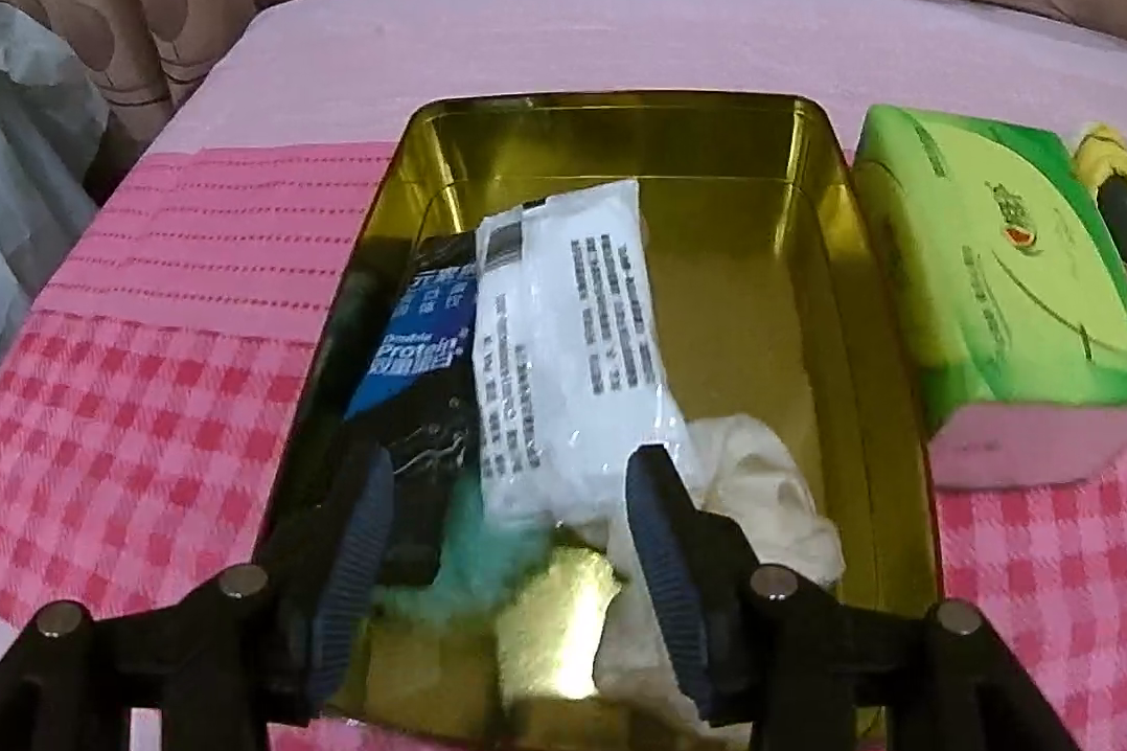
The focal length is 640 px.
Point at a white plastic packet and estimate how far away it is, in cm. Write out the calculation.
Pixel: (571, 349)
Edge pixels: (474, 380), (656, 341)
Span in pixels = √((656 − 474)² + (380 − 341)²) = 186 px
Actual span ≈ 5.2 cm
Depth = focal length × actual span ÷ span in pixels = 640 × 5.2 ÷ 186 = 17.9 cm
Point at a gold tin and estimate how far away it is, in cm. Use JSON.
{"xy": [882, 318], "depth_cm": 17.5}
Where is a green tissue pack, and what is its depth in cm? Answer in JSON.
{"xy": [1010, 276], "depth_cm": 14.7}
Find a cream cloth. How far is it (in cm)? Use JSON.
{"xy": [746, 494], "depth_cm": 15.9}
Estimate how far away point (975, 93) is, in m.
0.302
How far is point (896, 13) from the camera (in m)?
0.364
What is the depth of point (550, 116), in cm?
26.5
